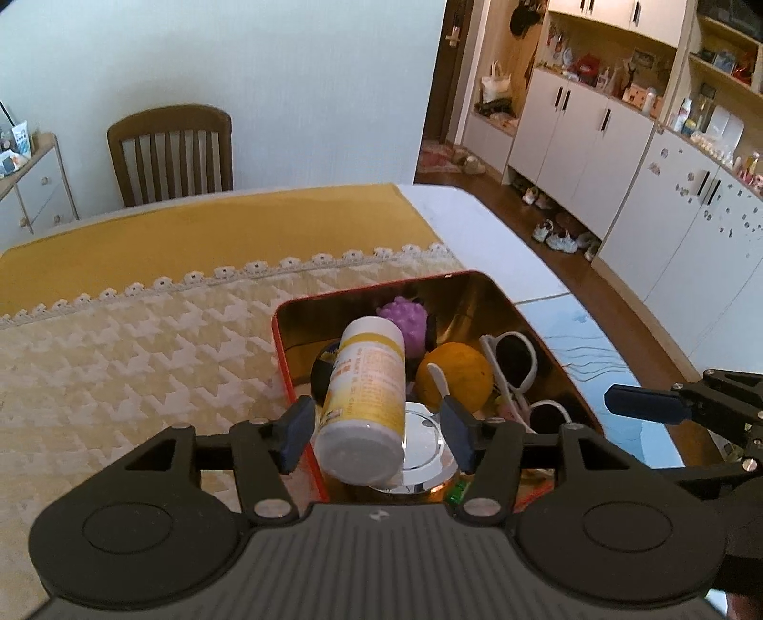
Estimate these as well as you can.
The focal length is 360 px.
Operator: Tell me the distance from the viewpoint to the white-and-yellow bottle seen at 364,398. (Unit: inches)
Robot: 6.7 in
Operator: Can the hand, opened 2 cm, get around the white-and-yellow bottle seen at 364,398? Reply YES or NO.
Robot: NO
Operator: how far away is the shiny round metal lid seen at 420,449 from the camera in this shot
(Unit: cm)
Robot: 19.5 cm
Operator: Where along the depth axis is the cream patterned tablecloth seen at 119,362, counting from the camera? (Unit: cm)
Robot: 25.1 cm
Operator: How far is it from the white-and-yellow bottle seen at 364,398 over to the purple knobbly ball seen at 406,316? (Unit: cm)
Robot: 10.1 cm
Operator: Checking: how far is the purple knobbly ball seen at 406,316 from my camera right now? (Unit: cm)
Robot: 25.9 cm
